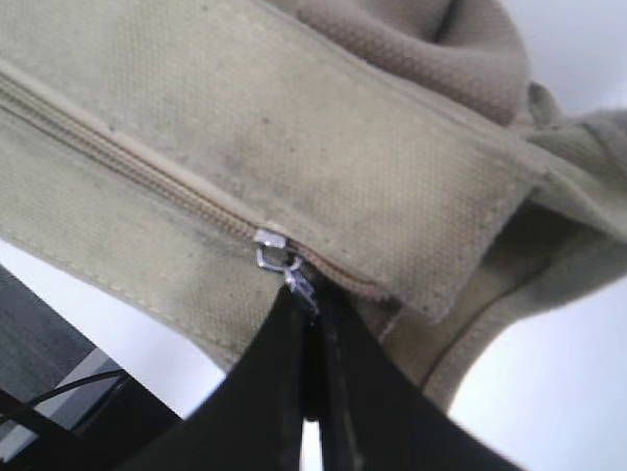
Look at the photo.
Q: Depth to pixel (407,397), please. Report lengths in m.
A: I'd estimate 0.076 m.
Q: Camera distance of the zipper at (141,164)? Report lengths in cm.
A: Maybe 11.7 cm.
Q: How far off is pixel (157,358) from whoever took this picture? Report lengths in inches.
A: About 14.2 in.
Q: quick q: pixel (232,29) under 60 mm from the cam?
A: no
